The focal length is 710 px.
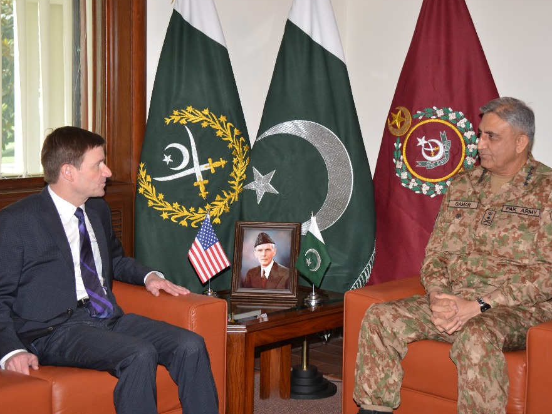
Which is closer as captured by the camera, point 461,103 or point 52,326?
point 52,326

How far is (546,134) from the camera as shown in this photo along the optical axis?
3361mm

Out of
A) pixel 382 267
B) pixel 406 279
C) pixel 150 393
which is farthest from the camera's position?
pixel 382 267

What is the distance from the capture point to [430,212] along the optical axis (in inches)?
136

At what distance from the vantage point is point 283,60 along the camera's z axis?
3.51 metres

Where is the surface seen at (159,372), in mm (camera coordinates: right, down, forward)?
(-390, 553, 2378)

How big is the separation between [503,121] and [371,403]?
1173 mm

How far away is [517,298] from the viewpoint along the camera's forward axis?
253 centimetres

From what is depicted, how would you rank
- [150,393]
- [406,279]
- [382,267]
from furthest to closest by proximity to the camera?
[382,267], [406,279], [150,393]

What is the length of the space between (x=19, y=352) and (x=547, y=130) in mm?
2521

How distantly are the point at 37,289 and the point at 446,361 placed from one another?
1402mm

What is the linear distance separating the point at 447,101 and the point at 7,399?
234cm

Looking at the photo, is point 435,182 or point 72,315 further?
point 435,182

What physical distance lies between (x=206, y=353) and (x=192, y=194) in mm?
1064

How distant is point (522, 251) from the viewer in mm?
2609

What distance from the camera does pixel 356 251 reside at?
137 inches

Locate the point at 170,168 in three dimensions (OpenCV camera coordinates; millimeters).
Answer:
(-480, -175, 3245)

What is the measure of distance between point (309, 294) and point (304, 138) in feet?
2.63

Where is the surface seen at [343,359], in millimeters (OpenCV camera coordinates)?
(264, 594, 2757)

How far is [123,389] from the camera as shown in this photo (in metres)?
2.17

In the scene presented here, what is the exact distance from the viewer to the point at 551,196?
103 inches

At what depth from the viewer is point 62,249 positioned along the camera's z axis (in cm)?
237

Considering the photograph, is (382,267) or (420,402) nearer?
(420,402)
